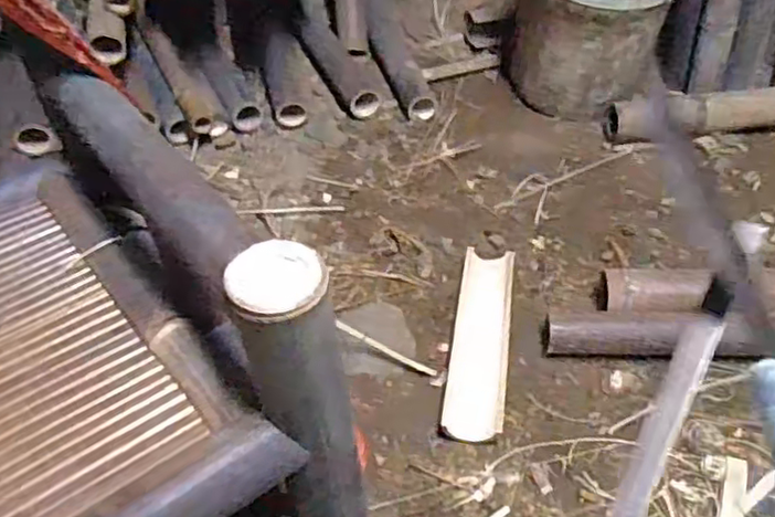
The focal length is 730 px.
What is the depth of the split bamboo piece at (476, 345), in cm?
107.9
